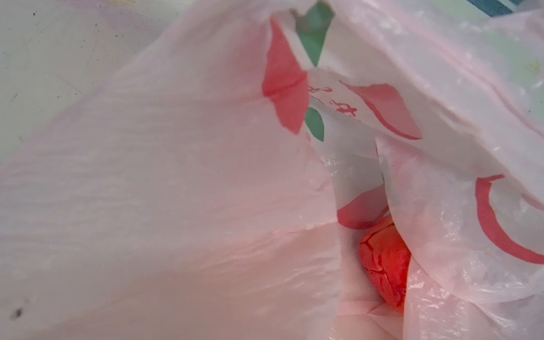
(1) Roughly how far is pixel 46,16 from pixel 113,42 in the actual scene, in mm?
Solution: Around 45 mm.
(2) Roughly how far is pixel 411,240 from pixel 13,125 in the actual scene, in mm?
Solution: Around 259 mm.
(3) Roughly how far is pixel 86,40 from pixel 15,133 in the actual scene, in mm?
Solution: Around 83 mm.
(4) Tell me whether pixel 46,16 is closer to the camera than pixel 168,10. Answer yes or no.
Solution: Yes.
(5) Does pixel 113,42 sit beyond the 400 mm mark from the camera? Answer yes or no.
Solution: No.
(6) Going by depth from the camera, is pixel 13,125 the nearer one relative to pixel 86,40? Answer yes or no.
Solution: Yes.
